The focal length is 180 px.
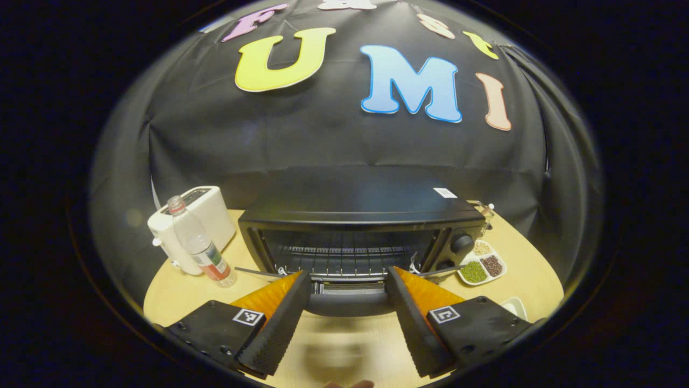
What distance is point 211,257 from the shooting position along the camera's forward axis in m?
0.23

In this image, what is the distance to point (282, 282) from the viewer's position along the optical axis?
11.5cm

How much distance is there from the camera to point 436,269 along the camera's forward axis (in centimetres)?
23.7

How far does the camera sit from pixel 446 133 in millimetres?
455

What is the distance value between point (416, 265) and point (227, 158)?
24.90 inches

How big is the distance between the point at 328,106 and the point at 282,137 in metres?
0.17

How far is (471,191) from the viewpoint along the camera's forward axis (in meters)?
0.55

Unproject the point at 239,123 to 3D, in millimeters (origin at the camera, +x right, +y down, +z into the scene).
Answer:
(-332, -266, 415)

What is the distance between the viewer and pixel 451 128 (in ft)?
1.46

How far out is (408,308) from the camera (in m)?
0.08

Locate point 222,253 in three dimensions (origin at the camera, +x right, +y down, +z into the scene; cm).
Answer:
(-33.4, 17.1, 35.4)

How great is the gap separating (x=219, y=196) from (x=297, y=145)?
0.28m

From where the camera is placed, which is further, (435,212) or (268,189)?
(268,189)

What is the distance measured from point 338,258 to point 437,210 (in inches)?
8.74

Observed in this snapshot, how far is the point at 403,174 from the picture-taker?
1.127 ft

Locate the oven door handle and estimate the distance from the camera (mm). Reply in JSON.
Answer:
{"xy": [348, 302], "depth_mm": 135}

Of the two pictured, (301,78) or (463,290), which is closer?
(463,290)

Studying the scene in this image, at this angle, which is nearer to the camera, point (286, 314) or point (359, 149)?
point (286, 314)
